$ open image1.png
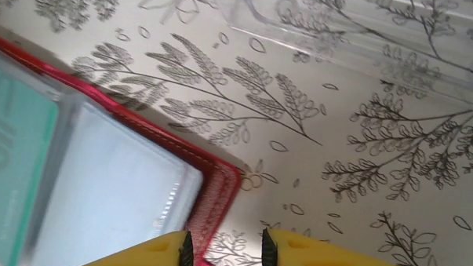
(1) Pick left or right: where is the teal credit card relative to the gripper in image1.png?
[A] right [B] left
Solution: B
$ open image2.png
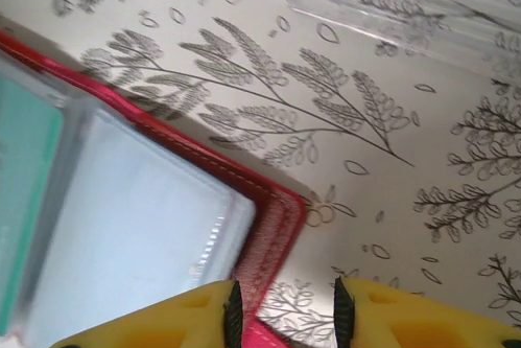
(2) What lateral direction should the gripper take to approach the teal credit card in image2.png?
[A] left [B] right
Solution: A
